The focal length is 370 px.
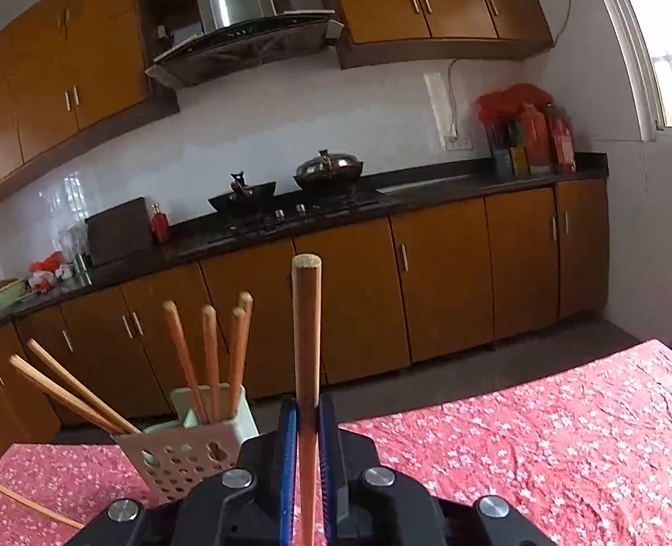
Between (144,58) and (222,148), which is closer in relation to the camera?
(144,58)

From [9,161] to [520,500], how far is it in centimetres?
235.1

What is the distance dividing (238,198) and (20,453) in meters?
1.233

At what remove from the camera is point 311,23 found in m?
1.321

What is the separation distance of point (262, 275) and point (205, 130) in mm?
946

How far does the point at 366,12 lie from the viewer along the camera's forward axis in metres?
1.366

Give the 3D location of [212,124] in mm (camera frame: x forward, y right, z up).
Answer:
(1778, -635, 807)

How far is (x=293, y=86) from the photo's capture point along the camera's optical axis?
1.769 m

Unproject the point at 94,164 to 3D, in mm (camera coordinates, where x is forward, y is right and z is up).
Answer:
(1753, -1380, 674)

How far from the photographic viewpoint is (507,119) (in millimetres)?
1719

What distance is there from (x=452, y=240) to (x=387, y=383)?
0.682m

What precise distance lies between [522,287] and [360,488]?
5.561 feet

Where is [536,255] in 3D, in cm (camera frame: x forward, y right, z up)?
(149.8, 90.7, 9.9)

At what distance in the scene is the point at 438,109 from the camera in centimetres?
185.2

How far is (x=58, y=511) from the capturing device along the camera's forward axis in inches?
12.52

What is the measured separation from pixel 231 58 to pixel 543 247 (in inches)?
65.98

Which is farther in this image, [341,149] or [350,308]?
[341,149]

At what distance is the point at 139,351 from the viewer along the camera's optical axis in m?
1.452

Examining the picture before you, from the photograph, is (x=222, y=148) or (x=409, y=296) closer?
(x=409, y=296)

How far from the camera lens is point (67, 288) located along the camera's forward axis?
4.810ft

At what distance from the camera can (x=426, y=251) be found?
1454 mm
